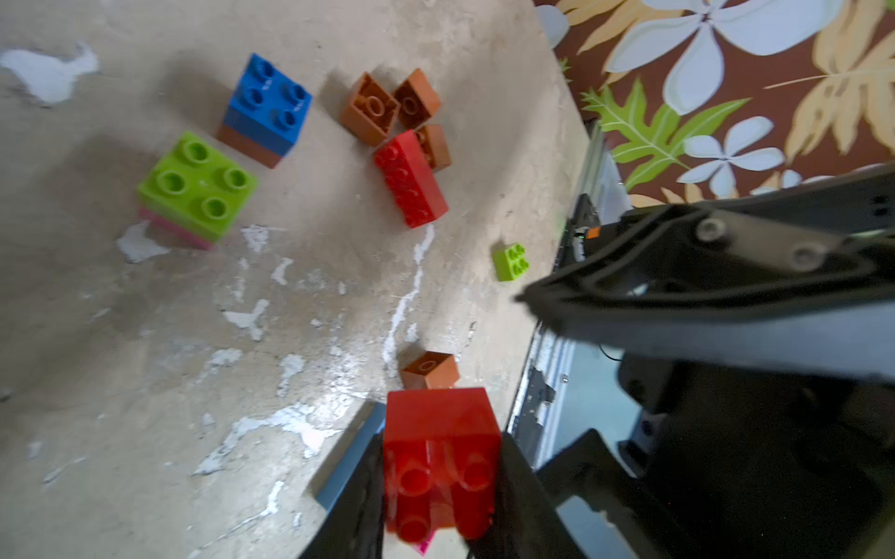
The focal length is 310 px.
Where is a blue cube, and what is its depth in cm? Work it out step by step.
Position in the image: (268, 107)
Opposite edges: (254, 140), (284, 75)
Size in the image = √((284 − 254)² + (140 − 75)²) = 72 px
Real size ≈ 3.6 cm
Depth = focal length × real size ÷ size in the image = 310 × 3.6 ÷ 72 = 15.5 cm
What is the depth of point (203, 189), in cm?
13.5
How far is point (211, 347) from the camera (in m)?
0.162
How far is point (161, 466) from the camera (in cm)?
14.4
